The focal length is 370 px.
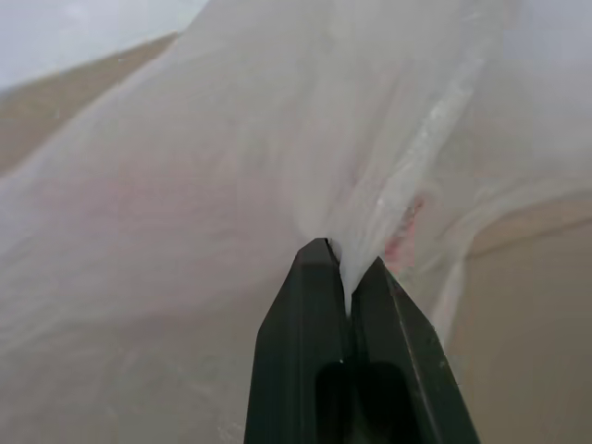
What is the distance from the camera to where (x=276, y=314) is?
0.221 feet

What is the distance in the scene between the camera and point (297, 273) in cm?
7.2

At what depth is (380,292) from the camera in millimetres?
67

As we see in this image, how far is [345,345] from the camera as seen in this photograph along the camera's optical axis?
0.061 m

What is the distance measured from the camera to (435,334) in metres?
0.062

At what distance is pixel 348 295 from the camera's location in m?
0.069

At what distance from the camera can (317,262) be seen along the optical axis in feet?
0.243

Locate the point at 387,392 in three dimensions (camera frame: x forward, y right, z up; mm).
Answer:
(58, 15, -27)

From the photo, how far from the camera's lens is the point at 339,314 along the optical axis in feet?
0.213

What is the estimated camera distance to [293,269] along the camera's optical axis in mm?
74
